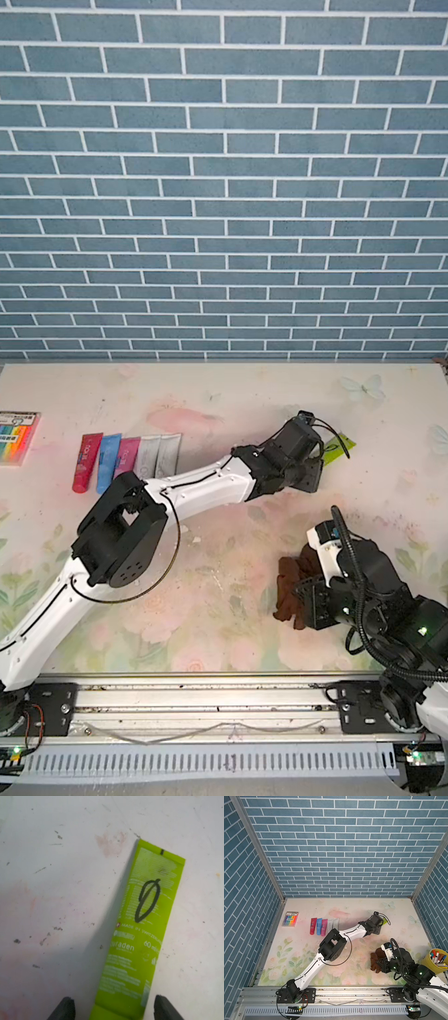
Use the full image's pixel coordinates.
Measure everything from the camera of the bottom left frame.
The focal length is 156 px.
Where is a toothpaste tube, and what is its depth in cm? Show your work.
Pixel: (144, 916)
Edge pixels: (112, 939), (159, 952)
Apparent size = sqrt((159 - 112)^2 + (952 - 939)^2) = 49 px
Real size: about 3.4 cm
Depth = focal length * real size / apparent size = 156 * 3.4 / 49 = 10.8 cm
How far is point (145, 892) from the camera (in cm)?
11.9
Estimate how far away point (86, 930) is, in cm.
11.2
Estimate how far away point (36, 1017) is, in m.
0.09
